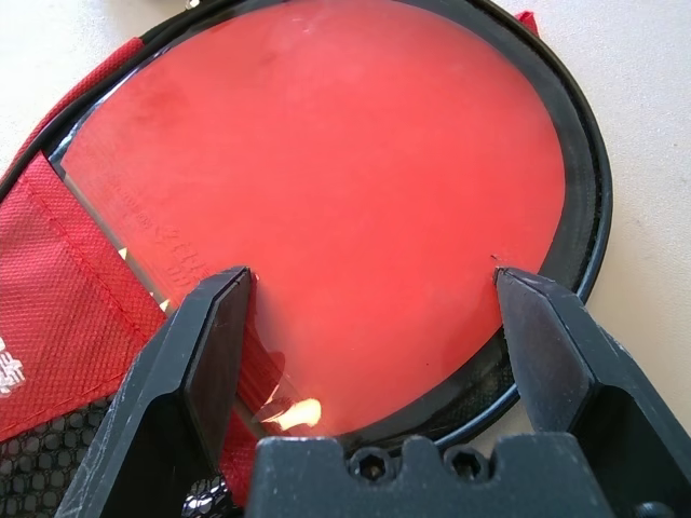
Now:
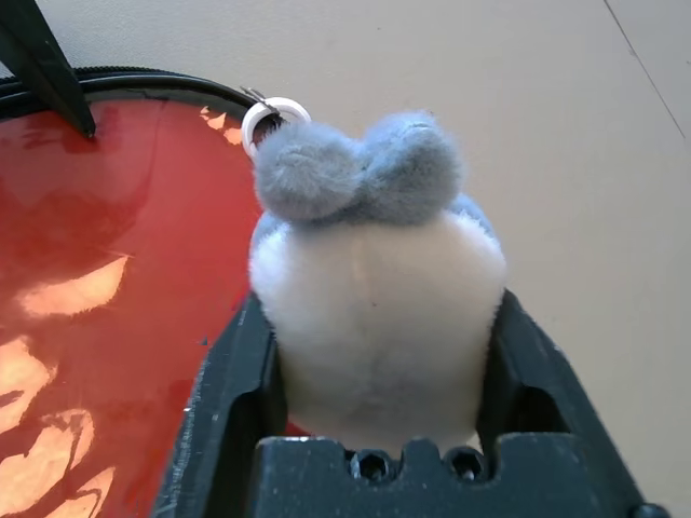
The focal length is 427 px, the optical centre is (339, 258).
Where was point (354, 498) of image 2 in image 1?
on the gripper
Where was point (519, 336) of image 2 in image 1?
on the gripper
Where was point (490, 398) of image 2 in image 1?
on the gripper
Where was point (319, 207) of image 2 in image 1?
out of view
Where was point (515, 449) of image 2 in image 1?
on the gripper
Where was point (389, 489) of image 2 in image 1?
on the gripper
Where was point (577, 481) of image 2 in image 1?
on the gripper
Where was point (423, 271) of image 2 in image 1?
out of view
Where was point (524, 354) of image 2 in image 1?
on the gripper
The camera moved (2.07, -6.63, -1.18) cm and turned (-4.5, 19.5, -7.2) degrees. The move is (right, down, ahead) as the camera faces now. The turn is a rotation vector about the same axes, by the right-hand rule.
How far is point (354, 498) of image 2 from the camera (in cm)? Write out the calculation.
Same point in image 1: it moves with the camera, so can't triangulate
Depth ~ 6.2 cm
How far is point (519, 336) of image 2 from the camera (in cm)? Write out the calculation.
Same point in image 1: it moves with the camera, so can't triangulate
Depth ~ 9.9 cm
